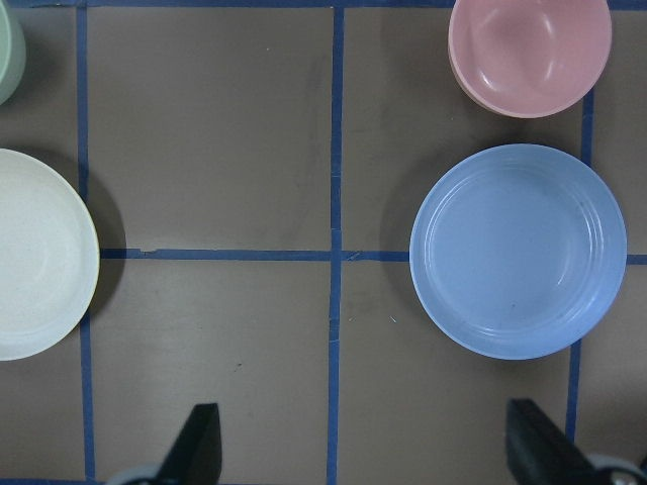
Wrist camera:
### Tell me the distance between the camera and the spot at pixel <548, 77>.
0.432 m.

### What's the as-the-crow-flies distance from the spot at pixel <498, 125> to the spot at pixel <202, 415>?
0.407 m.

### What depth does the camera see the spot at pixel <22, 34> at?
0.420 m.

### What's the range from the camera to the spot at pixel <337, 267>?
0.461 m.

